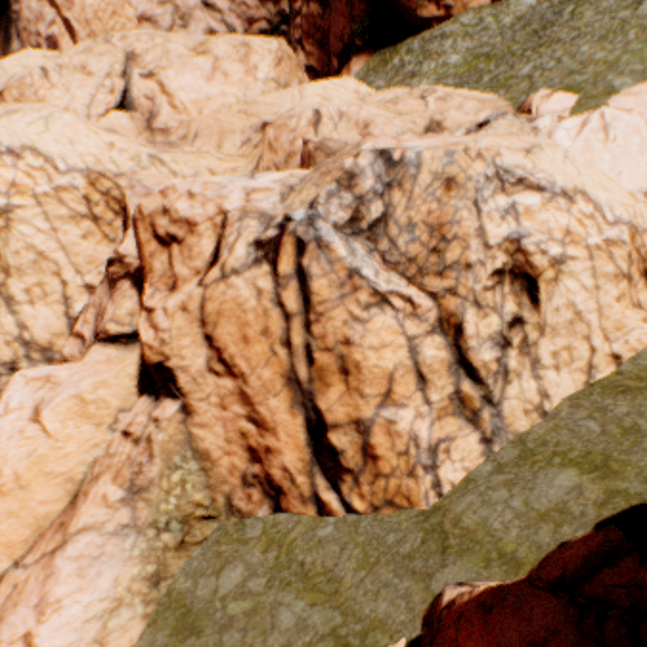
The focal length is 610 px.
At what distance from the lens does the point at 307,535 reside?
15985mm

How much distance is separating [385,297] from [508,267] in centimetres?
320

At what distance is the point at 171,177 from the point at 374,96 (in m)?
12.0

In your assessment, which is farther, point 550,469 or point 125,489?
point 125,489

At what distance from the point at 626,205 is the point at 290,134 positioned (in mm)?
19563

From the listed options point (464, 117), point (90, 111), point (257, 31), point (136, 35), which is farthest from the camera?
point (257, 31)

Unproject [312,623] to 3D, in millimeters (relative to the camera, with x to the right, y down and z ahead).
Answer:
(-242, 6756, 13018)

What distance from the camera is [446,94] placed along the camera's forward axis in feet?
111

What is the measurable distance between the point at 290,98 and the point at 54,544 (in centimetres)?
3052

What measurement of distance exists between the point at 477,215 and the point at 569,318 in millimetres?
3570

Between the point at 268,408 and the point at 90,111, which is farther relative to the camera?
the point at 90,111

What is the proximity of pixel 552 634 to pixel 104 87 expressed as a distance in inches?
1922

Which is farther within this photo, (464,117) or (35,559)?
(464,117)

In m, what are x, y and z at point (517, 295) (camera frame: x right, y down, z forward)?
(5.02, -0.65, 15.47)

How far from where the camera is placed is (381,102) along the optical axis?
1387 inches

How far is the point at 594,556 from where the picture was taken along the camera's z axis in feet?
34.3

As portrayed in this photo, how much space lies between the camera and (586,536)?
11007 mm

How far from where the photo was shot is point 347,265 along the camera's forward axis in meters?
16.1

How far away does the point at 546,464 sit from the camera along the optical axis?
13.6 m

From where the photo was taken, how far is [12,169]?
3199 centimetres

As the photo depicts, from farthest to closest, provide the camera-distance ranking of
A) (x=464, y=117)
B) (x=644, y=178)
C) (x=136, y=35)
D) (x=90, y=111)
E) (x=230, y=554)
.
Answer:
(x=136, y=35), (x=90, y=111), (x=464, y=117), (x=644, y=178), (x=230, y=554)

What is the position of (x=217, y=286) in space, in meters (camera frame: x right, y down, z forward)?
(-2.85, -0.88, 18.22)

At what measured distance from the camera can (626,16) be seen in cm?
3566
